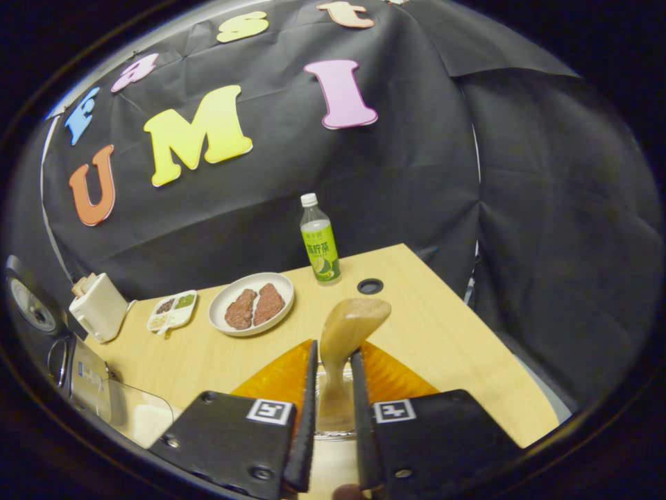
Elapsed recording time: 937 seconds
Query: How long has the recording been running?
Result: The recording has been running for 937 seconds.
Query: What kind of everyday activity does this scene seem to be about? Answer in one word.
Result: Cooking
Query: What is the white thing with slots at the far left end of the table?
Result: A toaster with bread
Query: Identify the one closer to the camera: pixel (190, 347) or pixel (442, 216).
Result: Pixel (190, 347).
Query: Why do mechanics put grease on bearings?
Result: Grease reduces friction and wear between the moving parts.
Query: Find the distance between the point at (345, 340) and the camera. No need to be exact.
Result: 0.11 meters.
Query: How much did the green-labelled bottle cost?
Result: Can't tell from the photo.
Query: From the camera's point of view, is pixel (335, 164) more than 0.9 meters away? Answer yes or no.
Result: No.
